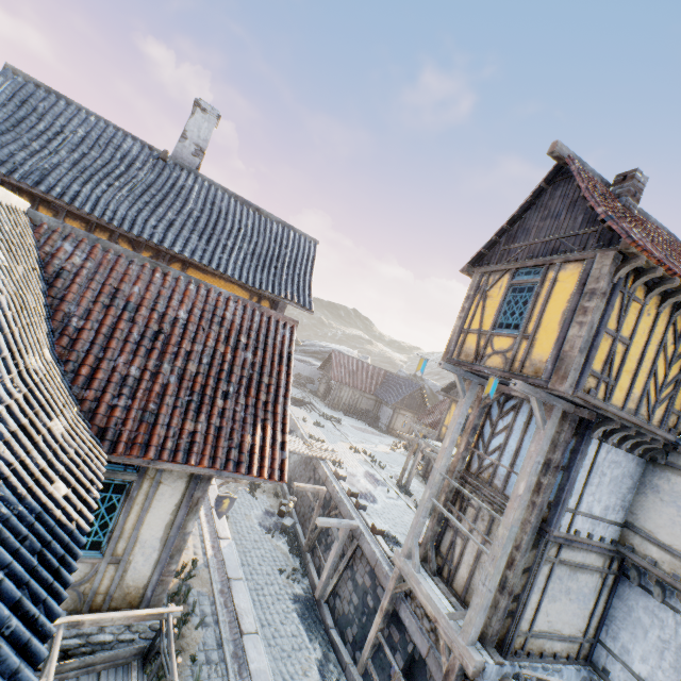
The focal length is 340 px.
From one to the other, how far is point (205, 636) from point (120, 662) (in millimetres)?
1584

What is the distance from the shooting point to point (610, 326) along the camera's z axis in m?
6.91

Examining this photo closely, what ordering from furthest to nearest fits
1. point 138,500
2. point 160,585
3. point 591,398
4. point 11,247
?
point 591,398 > point 160,585 > point 138,500 > point 11,247

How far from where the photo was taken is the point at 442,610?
842 centimetres

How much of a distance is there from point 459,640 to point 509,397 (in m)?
6.06

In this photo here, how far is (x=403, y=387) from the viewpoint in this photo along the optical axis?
36.2 metres

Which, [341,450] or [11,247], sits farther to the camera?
[341,450]

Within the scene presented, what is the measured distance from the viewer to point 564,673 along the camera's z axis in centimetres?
813

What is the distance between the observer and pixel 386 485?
63.0ft

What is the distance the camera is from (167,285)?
7.01m

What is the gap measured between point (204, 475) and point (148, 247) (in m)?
6.97

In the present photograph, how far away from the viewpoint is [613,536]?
335 inches

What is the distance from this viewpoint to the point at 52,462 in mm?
3586

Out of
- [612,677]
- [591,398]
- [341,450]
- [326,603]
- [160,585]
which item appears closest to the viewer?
[160,585]

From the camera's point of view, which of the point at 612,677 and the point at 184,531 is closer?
the point at 184,531

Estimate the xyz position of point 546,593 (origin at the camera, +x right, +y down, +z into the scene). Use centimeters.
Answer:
(479, 589, 793)

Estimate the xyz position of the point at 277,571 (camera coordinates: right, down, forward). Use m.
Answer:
(-2.60, 9.50, 13.98)

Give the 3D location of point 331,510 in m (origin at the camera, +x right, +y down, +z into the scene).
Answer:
(-0.41, 7.74, 15.52)

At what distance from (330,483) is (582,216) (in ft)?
47.4

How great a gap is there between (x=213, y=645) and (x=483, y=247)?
11660 millimetres

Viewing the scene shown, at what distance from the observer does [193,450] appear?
5746 millimetres

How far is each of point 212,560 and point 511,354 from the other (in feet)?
29.3

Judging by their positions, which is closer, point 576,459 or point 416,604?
point 576,459
